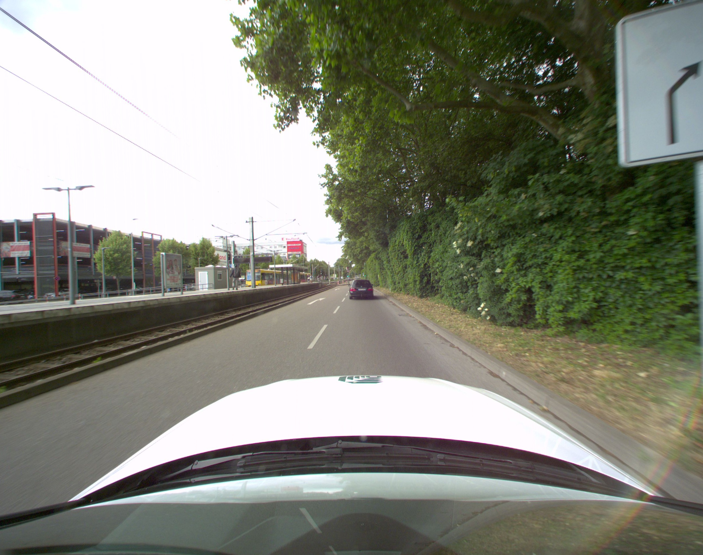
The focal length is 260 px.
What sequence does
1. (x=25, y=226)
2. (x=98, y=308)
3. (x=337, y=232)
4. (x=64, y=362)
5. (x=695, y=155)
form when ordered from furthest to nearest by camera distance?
1. (x=25, y=226)
2. (x=337, y=232)
3. (x=98, y=308)
4. (x=64, y=362)
5. (x=695, y=155)

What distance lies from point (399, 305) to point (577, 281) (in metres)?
9.29

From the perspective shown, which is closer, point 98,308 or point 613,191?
point 613,191

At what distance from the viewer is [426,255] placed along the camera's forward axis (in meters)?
14.1

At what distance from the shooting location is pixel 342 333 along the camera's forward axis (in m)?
7.32

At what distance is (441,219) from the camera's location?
37.1 feet

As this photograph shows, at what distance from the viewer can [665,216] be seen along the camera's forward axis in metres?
4.42

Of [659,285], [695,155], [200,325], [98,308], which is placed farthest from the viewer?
[200,325]

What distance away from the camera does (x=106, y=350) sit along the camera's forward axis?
22.9 ft

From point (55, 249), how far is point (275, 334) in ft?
158

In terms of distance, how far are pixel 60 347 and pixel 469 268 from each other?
11478mm

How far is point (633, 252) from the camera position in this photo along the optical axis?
15.5ft

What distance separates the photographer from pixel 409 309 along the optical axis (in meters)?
11.4

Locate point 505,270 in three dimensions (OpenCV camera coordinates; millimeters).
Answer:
(3542, -132, 6257)

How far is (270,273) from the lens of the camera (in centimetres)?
4482

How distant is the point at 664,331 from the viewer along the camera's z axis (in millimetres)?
4240

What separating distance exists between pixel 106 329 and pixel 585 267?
13.5 m

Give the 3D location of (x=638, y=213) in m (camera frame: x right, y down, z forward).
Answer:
(4.88, -1.06, 4.55)

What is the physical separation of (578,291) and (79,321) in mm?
13166

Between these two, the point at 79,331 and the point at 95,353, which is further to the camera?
the point at 79,331

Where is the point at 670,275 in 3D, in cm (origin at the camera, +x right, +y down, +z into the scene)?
(528, 0, 442)

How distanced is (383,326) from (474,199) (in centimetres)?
457

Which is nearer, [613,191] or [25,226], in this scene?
[613,191]
